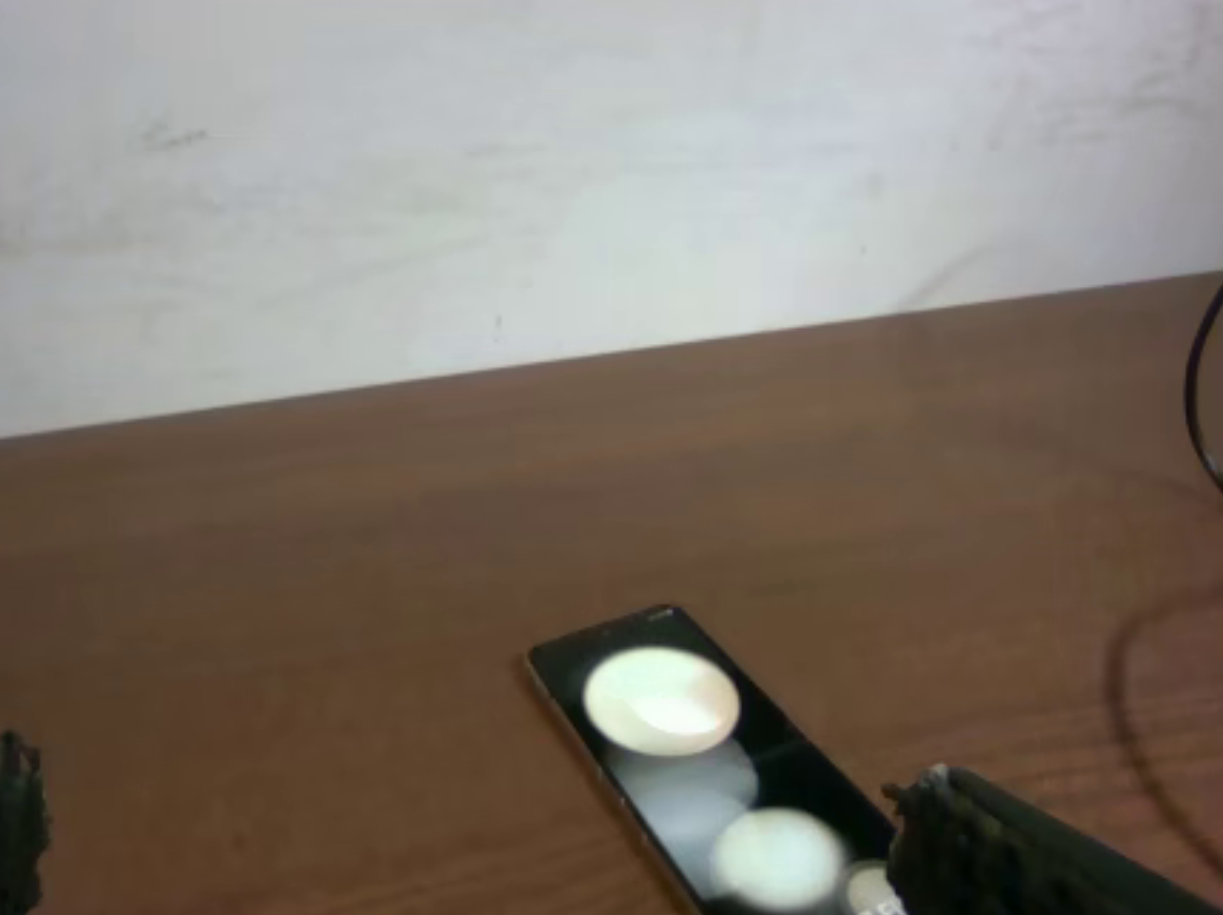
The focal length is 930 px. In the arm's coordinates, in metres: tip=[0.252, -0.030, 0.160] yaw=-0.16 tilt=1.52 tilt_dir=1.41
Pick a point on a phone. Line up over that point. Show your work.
Phone: pixel (768, 836)
Going straight down, the gripper lands: below the picture
Error right in the picture ≈ 0.073 m
Error up in the picture ≈ 0.130 m
Picture right, in the arm's axes = (cos(yaw), sin(yaw)) = (cos(-0.16), sin(-0.16)) = (0.987, -0.159)
Picture up, in the arm's axes = (-sin(yaw), cos(yaw)) = (0.159, 0.987)
Move = error right × picture right + error up × picture up = 0.073 × (0.987, -0.159) + 0.130 × (0.159, 0.987) = (0.093, 0.117) m
Target = tip + move = (0.252, -0.030) + (0.093, 0.117) = (0.345, 0.087) m
Length of the move = √(0.093² + 0.117²) = 0.149 m
Lined up already (within 0.02 m)? 0.149 ≥ 0.02, so no
